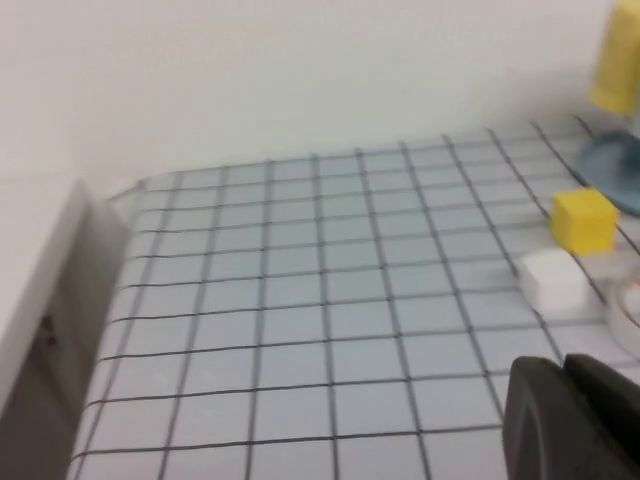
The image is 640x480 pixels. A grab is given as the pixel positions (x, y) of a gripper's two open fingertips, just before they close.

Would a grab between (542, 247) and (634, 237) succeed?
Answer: Yes

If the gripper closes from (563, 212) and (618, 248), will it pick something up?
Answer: Yes

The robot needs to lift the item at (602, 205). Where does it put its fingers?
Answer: [[548, 242], [620, 231]]

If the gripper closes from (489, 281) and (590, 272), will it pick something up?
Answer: Yes

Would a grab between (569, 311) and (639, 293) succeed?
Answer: No

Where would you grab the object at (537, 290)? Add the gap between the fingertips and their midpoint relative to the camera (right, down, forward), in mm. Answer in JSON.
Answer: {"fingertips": [[493, 299], [592, 272]], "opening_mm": 79, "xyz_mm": [156, 28, 431]}

